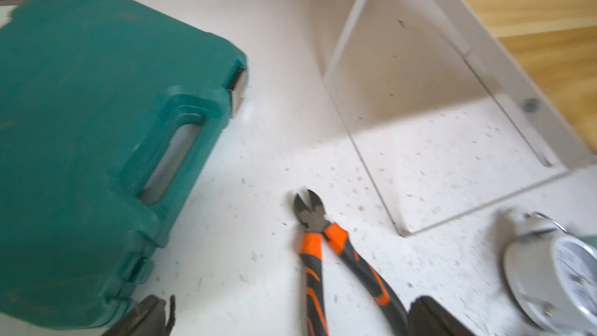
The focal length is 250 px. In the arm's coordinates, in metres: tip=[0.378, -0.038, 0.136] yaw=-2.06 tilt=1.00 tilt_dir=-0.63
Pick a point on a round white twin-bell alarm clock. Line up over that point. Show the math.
Round white twin-bell alarm clock: pixel (566, 290)
Where the gripper would land: (256, 314)
Gap right in the picture: about 0.271 m
Gap up in the picture: about 0.016 m
Picture right, in the arm's axes = (cos(yaw), sin(yaw)) = (cos(-2.06), sin(-2.06)) = (-0.470, -0.883)
Picture up, in the arm's axes = (-sin(yaw), cos(yaw)) = (0.883, -0.470)
Move = gap right * picture right + gap up * picture up = 0.271 * (-0.470, -0.883) + 0.016 * (0.883, -0.470) = (-0.113, -0.247) m
New position = tip + move = (0.378, -0.038) + (-0.113, -0.247) = (0.265, -0.285) m
Length of the move = sqrt((-0.113)^2 + (-0.247)^2) = 0.272 m
Lined up before the move (within 0.02 m)? 0.272 >= 0.02, so no
